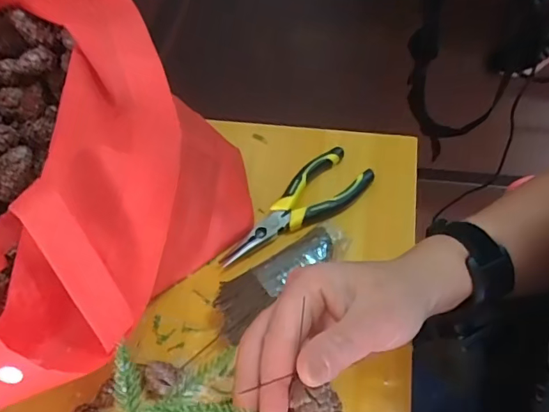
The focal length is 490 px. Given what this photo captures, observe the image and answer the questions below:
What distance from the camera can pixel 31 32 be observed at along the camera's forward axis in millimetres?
435

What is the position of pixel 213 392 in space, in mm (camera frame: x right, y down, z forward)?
(-46, 142, 377)

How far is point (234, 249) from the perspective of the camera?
1.425ft

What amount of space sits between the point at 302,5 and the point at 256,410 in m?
0.61

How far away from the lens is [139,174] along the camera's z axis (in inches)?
12.91

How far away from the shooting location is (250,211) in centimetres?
44.8

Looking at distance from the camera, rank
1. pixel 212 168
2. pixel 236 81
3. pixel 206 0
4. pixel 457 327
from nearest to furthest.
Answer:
pixel 457 327 → pixel 212 168 → pixel 206 0 → pixel 236 81

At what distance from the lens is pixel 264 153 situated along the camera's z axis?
0.52 m

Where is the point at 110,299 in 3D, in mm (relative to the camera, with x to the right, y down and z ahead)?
(-95, 54, 291)

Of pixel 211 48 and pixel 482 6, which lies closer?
pixel 482 6

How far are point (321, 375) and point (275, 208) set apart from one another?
9.72 inches

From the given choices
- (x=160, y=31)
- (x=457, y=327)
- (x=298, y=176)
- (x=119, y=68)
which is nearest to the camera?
(x=457, y=327)

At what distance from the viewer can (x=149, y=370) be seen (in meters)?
0.37

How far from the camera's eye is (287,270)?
1.316 ft

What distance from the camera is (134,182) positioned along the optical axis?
12.85 inches

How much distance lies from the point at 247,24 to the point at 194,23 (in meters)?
0.08

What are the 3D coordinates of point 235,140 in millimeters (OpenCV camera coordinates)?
(-41, -69, 520)

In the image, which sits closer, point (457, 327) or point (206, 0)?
point (457, 327)

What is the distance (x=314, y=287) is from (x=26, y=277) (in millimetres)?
165

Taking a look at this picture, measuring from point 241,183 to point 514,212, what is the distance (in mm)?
233

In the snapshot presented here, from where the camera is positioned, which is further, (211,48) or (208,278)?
(211,48)

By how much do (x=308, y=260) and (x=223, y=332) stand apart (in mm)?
89

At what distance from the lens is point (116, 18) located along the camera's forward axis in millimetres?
391
